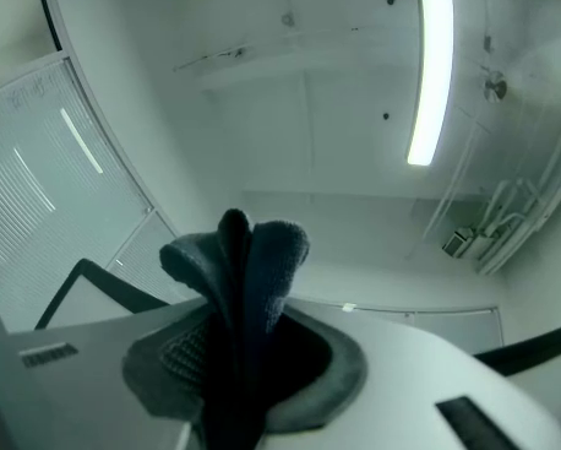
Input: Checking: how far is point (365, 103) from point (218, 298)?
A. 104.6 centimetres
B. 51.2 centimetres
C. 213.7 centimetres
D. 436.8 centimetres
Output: C
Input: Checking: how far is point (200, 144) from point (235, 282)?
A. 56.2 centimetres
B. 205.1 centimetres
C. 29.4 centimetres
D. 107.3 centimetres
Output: B
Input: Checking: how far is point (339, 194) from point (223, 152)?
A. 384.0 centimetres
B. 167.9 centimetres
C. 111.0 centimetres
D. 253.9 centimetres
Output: B
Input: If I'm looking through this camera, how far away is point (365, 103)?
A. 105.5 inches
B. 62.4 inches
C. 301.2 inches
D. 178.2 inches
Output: B
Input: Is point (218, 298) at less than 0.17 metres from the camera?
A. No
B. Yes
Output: B
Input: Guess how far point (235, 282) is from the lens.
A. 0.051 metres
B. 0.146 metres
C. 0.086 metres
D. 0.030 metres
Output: C
